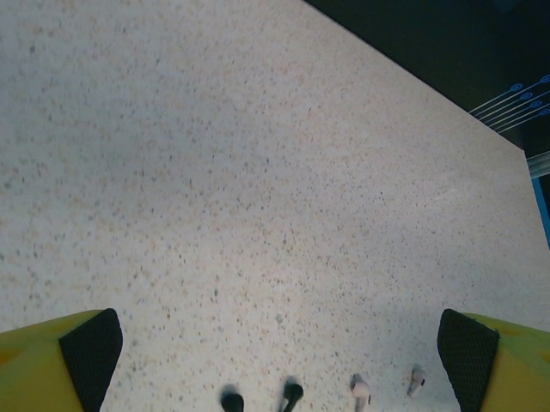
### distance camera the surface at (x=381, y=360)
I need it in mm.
I'd estimate 347 mm.

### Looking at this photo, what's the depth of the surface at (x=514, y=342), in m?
Depth: 0.072 m.

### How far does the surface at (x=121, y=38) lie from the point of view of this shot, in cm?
29.4 cm.

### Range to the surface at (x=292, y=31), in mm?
Looks like 428 mm.

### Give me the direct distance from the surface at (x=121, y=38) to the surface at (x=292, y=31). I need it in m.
Looks like 0.221 m.

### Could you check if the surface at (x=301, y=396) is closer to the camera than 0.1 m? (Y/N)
N

